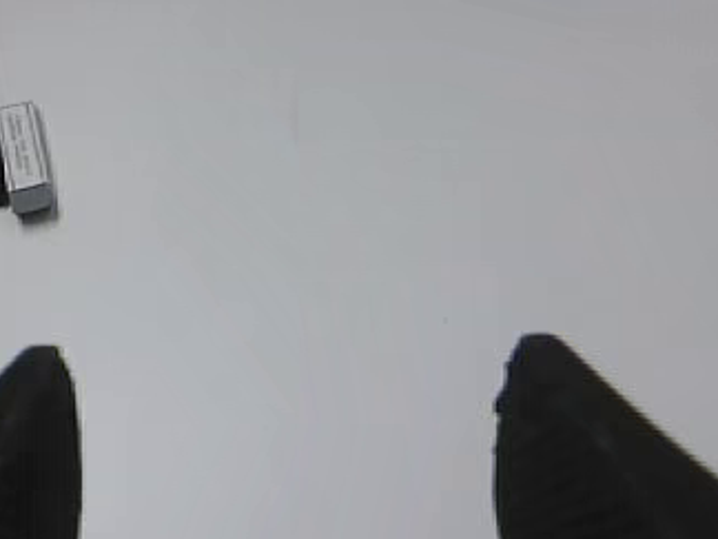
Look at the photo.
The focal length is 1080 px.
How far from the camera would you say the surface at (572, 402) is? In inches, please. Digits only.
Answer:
4.1
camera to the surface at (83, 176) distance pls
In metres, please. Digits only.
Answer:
0.423
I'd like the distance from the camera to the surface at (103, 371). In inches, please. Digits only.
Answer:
14.8
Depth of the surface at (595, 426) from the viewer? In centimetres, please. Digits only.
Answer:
9.9
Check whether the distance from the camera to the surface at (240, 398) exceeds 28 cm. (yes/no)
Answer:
Yes.
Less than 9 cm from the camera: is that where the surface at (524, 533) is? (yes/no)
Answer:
No.
